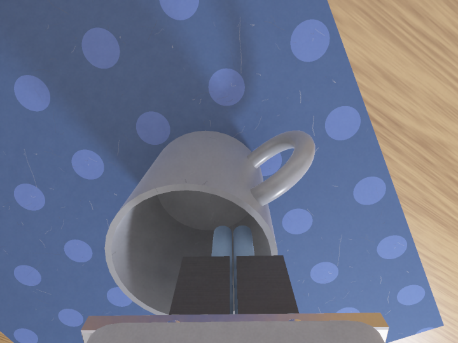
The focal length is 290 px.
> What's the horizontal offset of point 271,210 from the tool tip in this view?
Maybe 3.0 cm right.
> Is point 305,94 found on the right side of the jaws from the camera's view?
yes
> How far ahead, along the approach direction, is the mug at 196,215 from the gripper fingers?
6.6 cm.
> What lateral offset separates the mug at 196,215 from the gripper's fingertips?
2.6 cm left or so.
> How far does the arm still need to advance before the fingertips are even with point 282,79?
Approx. 6.4 cm.
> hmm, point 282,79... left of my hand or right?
That's right.
